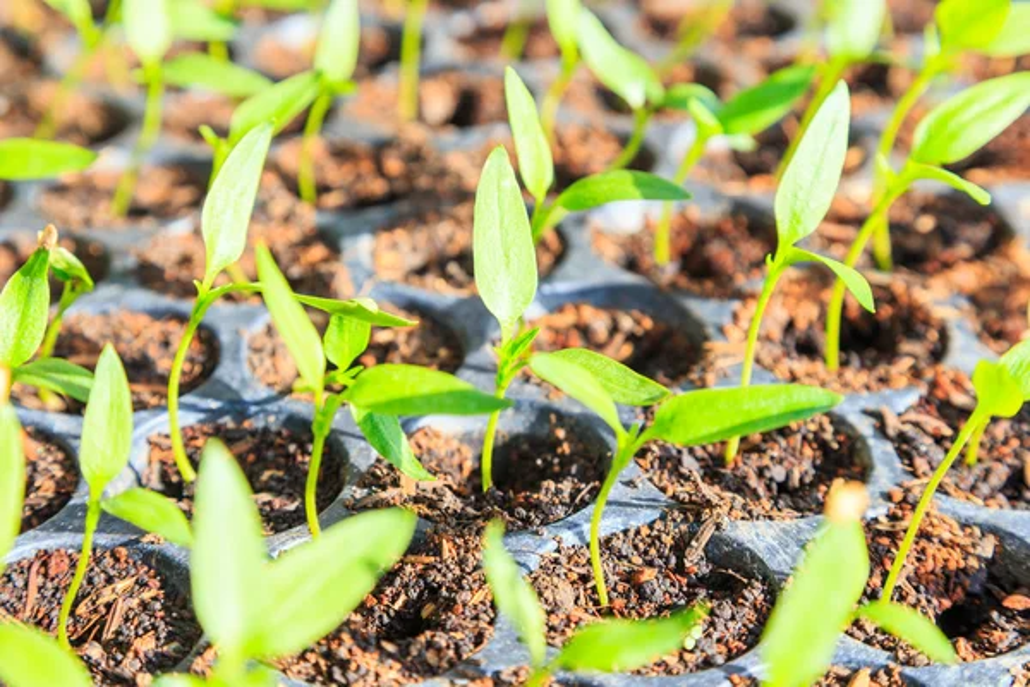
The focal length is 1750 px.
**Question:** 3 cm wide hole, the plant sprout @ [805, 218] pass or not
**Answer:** Yes.

